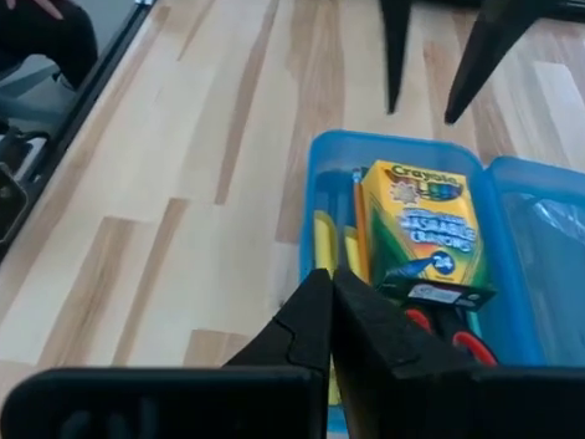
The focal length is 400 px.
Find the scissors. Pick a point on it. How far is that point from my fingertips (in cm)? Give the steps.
Where the fingertips would meet: at (331, 283), depth ≈ 10.9 cm
Scissors: at (434, 318), depth ≈ 25.7 cm
Forward = object depth - fingertip depth = 25.7 - 10.9 = 14.8 cm
Right of the fingertips ≈ 8.0 cm
Down from the fingertips ≈ 4.8 cm
Total distance = √(forward² + right² + down²) = √(14.8² + 8.0² + 4.8²) = 17.5 cm
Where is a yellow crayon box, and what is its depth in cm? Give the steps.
Pixel: (426, 244)
Opposite edges: (369, 240), (479, 230)
Span in pixels = √((479 - 369)² + (240 - 230)²) = 110 px
Actual span ≈ 7.3 cm
Depth = focal length × actual span / span in pixels = 400 × 7.3 / 110 = 26.5 cm
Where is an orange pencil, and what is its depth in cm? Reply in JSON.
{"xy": [357, 172], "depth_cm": 31.4}
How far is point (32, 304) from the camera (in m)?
0.26
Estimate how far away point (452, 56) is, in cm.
46.4
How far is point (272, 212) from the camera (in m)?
0.32
